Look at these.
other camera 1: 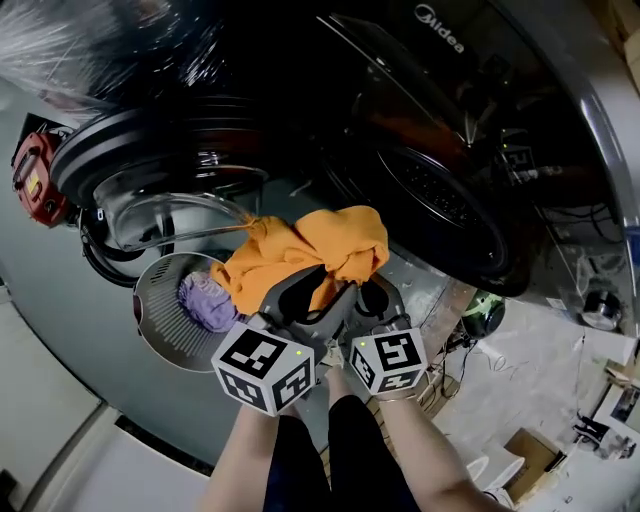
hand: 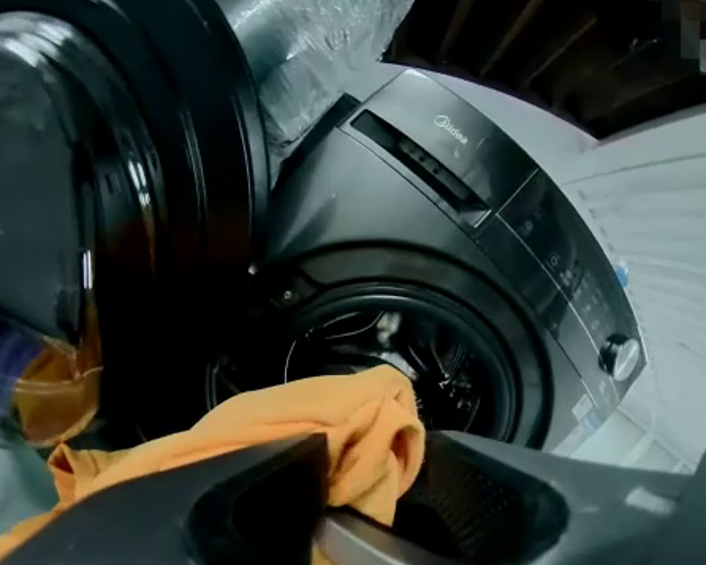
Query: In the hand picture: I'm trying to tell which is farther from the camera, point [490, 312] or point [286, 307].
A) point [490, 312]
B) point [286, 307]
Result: B
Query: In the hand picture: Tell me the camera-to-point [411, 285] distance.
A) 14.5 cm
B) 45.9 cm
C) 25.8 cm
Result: C
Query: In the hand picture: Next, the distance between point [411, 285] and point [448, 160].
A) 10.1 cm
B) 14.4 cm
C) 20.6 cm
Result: B
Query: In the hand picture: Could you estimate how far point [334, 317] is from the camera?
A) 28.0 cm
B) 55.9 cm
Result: A
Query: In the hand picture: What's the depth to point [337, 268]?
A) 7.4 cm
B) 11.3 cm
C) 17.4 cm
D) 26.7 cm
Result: D
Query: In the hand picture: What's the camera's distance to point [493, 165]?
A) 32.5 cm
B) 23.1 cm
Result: B
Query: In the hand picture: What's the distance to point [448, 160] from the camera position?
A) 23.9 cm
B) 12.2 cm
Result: A
